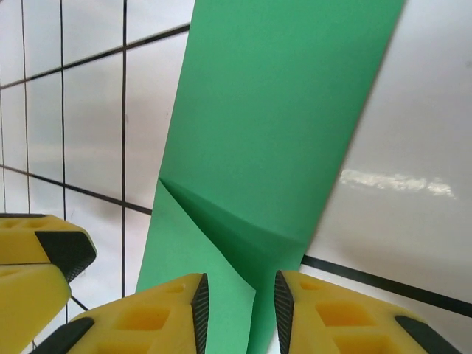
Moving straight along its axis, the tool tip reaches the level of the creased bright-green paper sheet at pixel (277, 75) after 0.053 metres.
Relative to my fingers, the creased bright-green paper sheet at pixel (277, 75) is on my right.
